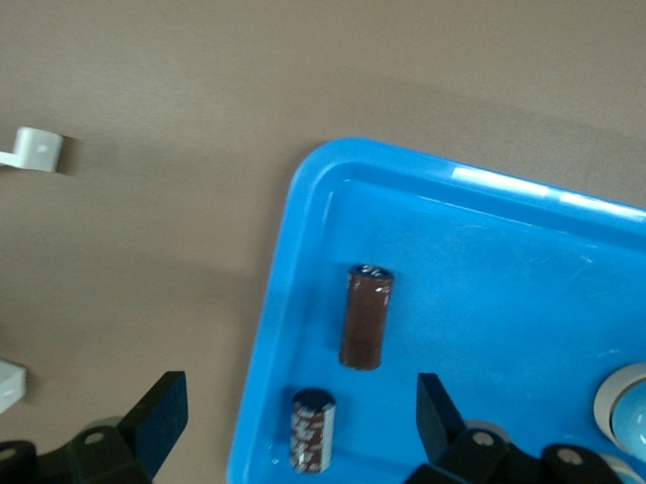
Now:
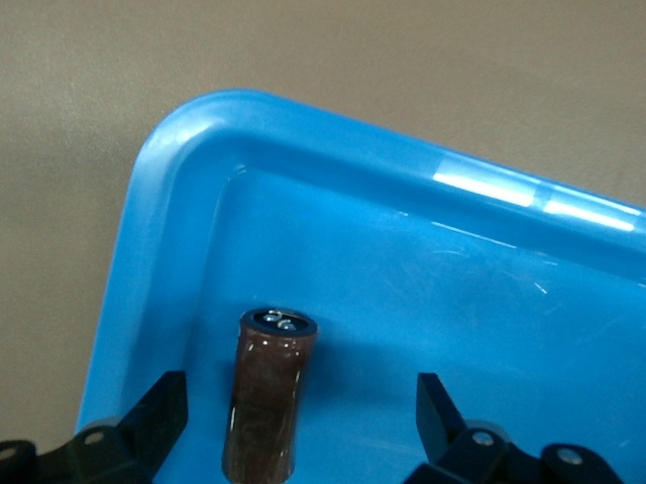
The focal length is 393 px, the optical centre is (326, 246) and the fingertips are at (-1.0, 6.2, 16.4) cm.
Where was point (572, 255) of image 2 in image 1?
[554, 225]
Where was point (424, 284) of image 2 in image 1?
[459, 247]
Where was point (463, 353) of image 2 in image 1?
[487, 290]
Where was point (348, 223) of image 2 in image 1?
[410, 210]
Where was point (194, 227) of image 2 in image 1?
[319, 217]
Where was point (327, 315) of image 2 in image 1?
[398, 269]
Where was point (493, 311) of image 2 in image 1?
[505, 263]
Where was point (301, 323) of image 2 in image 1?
[384, 272]
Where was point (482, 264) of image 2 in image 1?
[497, 233]
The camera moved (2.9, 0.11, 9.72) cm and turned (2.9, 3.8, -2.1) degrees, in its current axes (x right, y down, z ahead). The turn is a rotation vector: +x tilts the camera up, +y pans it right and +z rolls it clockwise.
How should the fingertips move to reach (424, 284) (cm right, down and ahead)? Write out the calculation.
Same point in image 1: (459, 247)
Lens distortion: small
With the camera's turn undone = (459, 247) rotated by (-2.9, -3.8, 2.1) degrees = (430, 271)
Parallax in y = 271 - 284 = -13 px
Pixels from centre = 271 - 246 = 25 px
Depth = (focal length * move down - pixels from centre * move ahead) / parallax = (393 * 0.11 - 25 * 9.72) / (-13) = (43.23 - 243) / (-13) = -199.77 / (-13) = 15.4 cm
Right of the camera = (x - centre x) * depth / focal length = (424 - 326) * 15.4 / 393 = 3.8 cm
Down from the camera = (y - centre y) * depth / focal length = (284 - 246) * 15.4 / 393 = 1.5 cm
Offset = (right, down, depth) - fingertips = (3.8, 1.5, 15.4) - (-1.0, 6.2, 16.4) = (4.8, -4.7, -1.0) cm
Between the fingers? no
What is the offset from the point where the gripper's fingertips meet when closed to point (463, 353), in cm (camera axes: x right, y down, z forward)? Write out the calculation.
Same point in image 1: (487, 290)
Lens distortion: small
With the camera's turn undone = (487, 290) rotated by (-2.9, -3.8, 2.1) degrees = (456, 314)
Parallax in y = 314 - 353 = -39 px
Pixels from centre = 314 - 246 = 68 px
Depth = (focal length * move down - pixels from centre * move ahead) / parallax = (393 * 0.11 - 68 * 9.72) / (-39) = (43.23 - 660.96) / (-39) = -617.73 / (-39) = 15.8 cm
Right of the camera = (x - centre x) * depth / focal length = (463 - 326) * 15.8 / 393 = 5.5 cm
Down from the camera = (y - centre y) * depth / focal length = (353 - 246) * 15.8 / 393 = 4.3 cm
Offset = (right, down, depth) - fingertips = (5.5, 4.3, 15.8) - (-1.0, 6.2, 16.4) = (6.5, -1.9, -0.6) cm
Between the fingers? no
